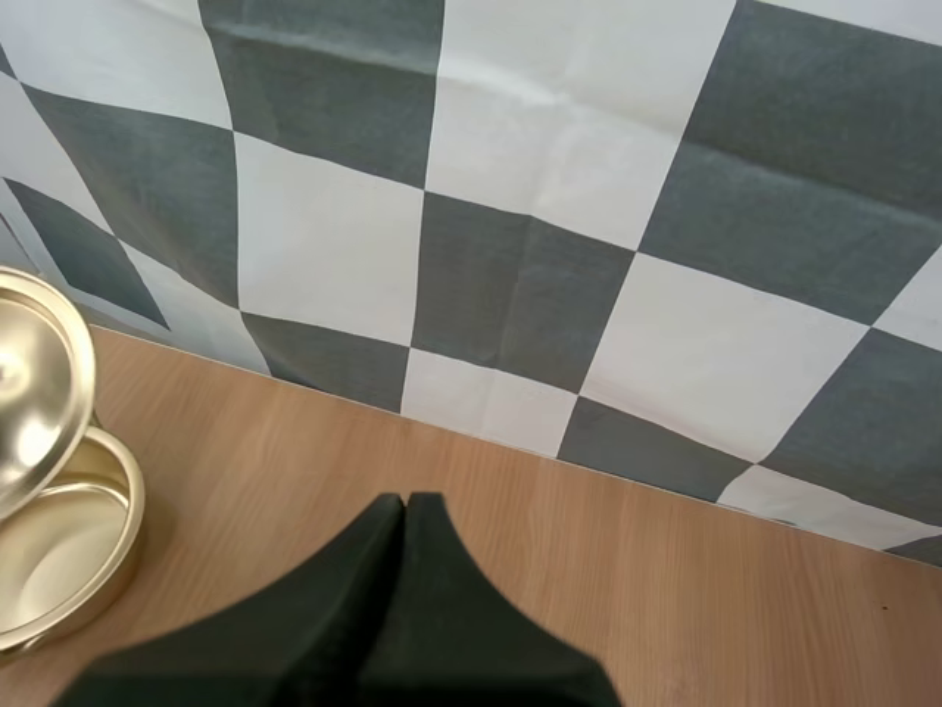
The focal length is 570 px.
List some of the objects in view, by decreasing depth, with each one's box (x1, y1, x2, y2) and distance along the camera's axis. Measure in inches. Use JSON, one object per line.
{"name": "gold metal pot", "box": [0, 268, 144, 661], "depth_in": 16.5}
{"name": "black white checkered cloth", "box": [0, 0, 942, 564], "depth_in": 14.8}
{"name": "gold metal lid", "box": [0, 268, 96, 520], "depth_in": 14.2}

